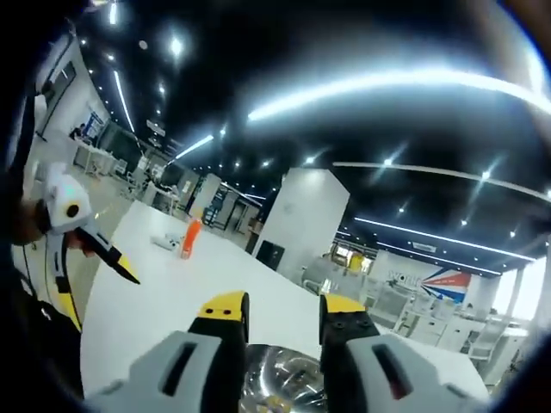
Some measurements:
z offset point x=355, y=186 from point x=246, y=107: 1.01 m
point x=408, y=109 camera depth: 1.62 m
point x=334, y=271 distance from lens: 2.29 m
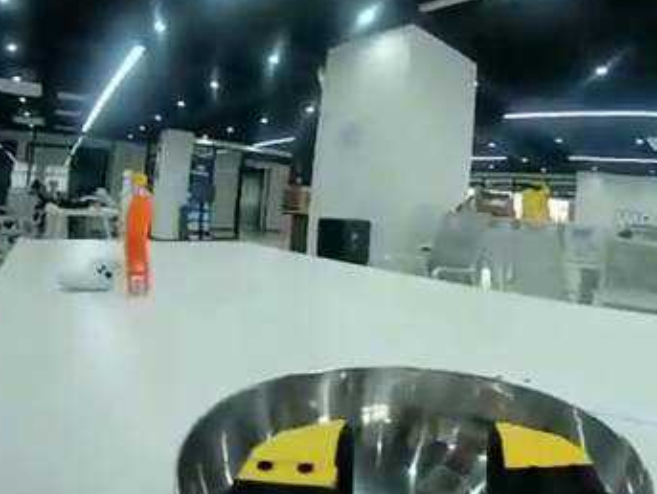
z offset point x=263, y=69 from point x=460, y=69: 1.11 m
point x=380, y=83 camera depth: 3.17 m
point x=395, y=144 distance from lens: 3.04 m
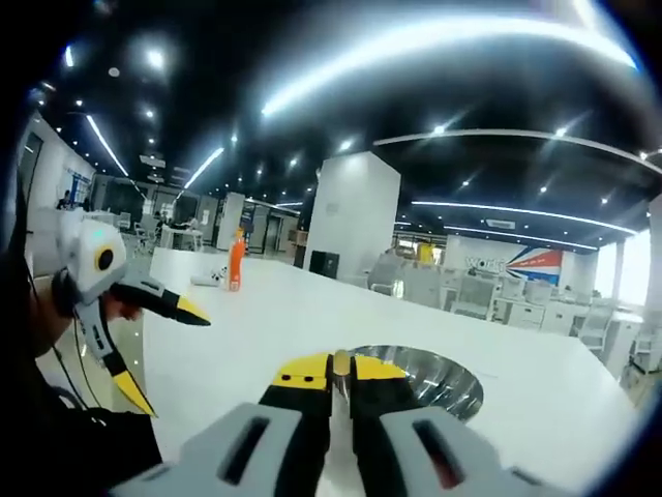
z offset point x=368, y=224 from point x=427, y=124: 0.89 m
point x=365, y=107 camera depth: 2.45 m
point x=189, y=109 distance from lens: 2.47 m
